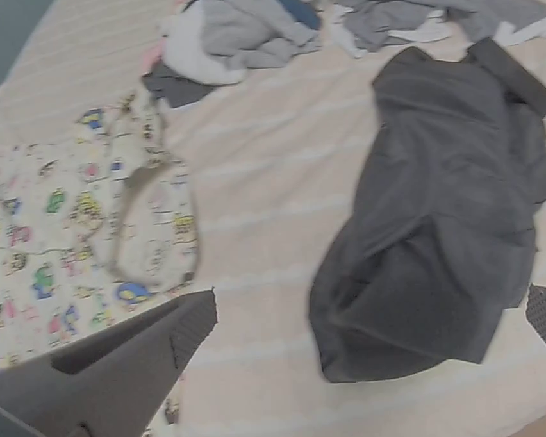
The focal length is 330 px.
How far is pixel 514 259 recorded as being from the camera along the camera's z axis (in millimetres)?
218

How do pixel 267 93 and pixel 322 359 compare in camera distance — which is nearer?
pixel 322 359

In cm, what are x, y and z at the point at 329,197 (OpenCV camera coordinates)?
(6.8, -2.4, 40.7)

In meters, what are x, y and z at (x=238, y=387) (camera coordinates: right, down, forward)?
(-0.042, 0.177, 0.352)

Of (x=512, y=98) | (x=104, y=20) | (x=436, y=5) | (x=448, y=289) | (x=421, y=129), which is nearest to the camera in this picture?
(x=448, y=289)

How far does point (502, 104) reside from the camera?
0.29m

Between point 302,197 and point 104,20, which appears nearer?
point 302,197

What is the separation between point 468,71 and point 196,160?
1.256 ft

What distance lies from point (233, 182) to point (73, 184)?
0.28 meters

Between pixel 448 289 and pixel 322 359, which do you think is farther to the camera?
pixel 322 359

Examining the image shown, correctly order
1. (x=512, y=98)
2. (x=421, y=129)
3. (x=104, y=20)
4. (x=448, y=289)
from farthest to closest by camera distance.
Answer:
(x=104, y=20)
(x=512, y=98)
(x=421, y=129)
(x=448, y=289)

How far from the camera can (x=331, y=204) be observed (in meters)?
0.40

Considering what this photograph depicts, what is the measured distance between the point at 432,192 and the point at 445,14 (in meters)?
0.41

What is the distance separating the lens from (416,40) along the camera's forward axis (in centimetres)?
46.0

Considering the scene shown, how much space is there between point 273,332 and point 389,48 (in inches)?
17.98

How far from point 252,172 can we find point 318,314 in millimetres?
201

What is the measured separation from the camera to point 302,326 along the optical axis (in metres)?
0.36

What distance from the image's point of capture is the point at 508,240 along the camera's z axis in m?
0.23

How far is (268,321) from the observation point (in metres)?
0.37

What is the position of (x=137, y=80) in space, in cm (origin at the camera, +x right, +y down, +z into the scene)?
(-26.9, -24.5, 59.6)

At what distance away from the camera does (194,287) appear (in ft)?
1.32

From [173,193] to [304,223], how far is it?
0.18m

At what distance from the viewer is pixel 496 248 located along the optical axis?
0.731 ft
